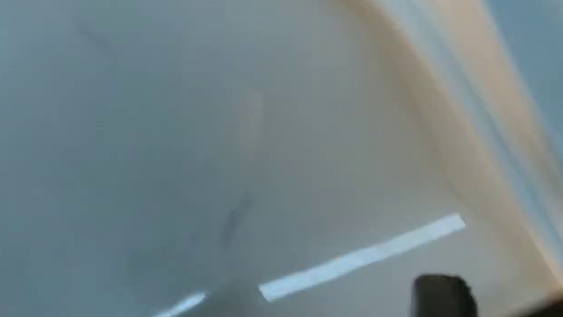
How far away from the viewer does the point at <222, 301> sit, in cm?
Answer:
Approximately 16.6 cm.
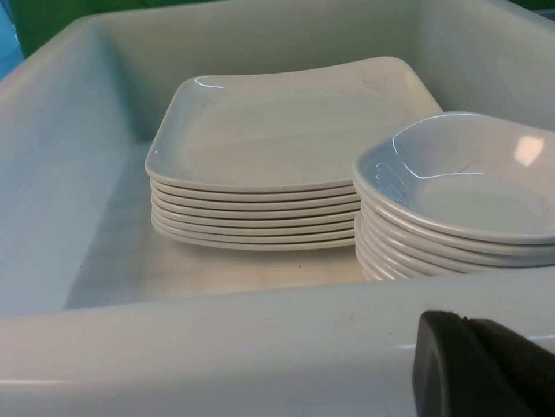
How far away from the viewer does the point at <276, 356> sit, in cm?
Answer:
Approximately 13.8 cm.
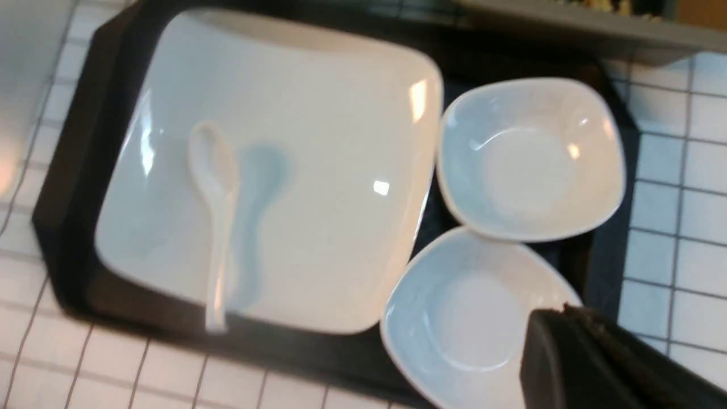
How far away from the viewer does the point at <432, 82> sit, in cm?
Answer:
Approximately 41.7 cm.
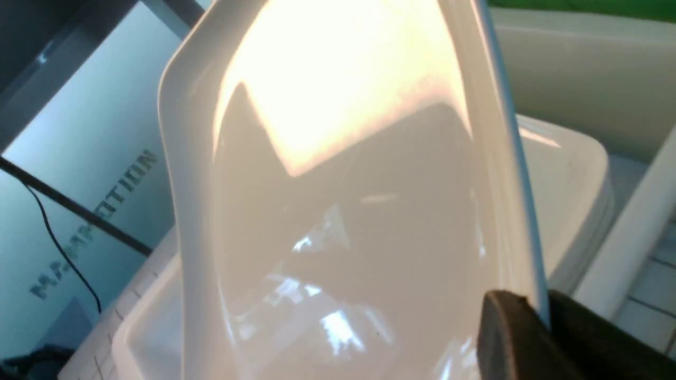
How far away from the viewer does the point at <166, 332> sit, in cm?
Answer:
Approximately 56.6 cm.
